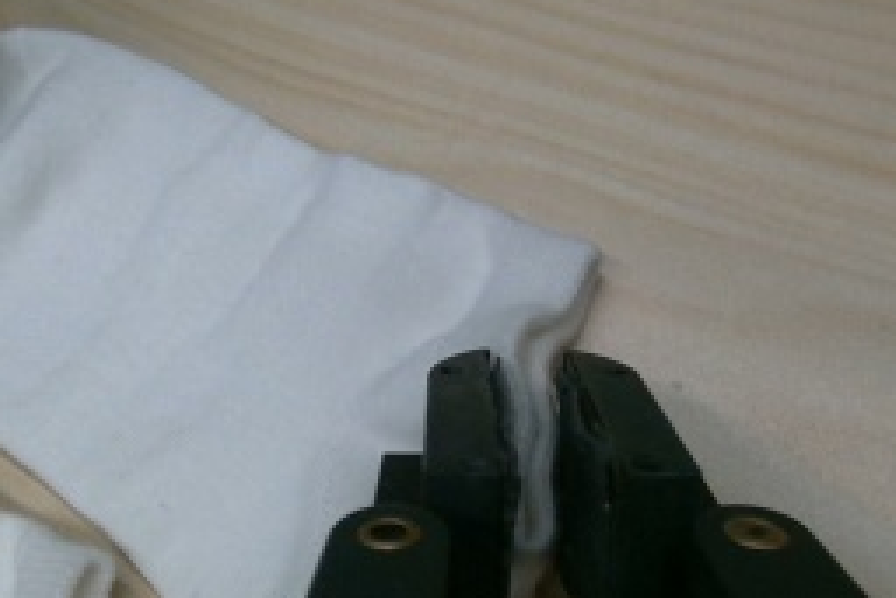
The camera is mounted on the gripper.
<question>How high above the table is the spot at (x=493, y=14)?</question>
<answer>0 mm</answer>
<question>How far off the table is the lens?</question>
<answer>117 mm</answer>
